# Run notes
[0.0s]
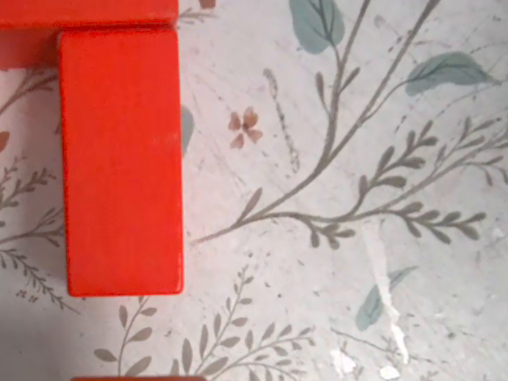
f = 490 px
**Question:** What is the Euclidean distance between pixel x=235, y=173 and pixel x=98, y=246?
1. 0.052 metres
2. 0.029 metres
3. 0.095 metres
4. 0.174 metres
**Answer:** 1

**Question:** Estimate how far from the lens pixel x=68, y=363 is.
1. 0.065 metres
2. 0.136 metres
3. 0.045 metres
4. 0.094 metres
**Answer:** 2

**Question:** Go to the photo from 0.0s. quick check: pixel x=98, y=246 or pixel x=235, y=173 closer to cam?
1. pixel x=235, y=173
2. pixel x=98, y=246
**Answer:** 2

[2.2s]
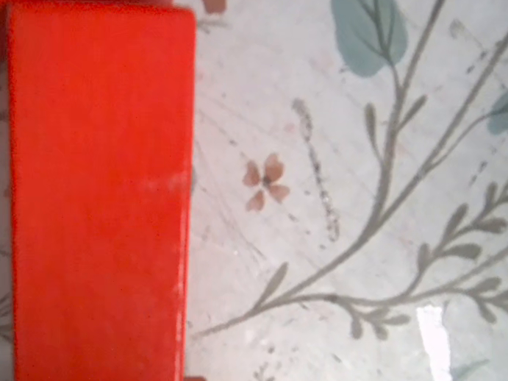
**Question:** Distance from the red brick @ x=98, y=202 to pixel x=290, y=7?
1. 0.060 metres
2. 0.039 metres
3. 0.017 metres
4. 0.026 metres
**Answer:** 1

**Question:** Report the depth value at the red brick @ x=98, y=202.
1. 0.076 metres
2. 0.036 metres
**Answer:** 1

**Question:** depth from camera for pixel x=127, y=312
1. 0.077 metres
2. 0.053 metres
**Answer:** 1

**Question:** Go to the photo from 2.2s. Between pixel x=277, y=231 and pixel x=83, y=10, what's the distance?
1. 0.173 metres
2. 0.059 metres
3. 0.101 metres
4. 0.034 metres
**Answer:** 2

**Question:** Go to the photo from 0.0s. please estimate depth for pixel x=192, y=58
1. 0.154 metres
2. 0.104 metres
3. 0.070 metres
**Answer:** 1

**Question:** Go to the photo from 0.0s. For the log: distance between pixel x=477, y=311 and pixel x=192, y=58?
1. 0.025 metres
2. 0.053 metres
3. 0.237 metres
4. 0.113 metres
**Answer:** 4

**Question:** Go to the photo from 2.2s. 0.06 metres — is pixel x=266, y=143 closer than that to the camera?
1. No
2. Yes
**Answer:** 1

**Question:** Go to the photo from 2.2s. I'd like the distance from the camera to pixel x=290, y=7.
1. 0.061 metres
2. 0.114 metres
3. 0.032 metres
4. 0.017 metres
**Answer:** 2

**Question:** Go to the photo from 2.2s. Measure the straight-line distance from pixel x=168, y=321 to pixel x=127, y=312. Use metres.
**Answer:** 0.007 metres

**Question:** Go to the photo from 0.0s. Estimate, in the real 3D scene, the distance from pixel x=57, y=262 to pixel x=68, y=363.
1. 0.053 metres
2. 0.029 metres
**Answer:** 2

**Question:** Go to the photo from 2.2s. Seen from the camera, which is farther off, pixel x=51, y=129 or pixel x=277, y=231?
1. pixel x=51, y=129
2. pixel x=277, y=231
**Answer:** 2

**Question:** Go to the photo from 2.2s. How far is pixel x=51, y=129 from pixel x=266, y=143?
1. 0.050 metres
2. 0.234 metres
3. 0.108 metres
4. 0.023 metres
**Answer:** 1

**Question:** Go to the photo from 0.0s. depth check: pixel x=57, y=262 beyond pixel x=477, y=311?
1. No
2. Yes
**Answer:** 1

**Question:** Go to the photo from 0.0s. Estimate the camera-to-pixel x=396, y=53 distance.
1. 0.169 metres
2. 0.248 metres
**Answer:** 1

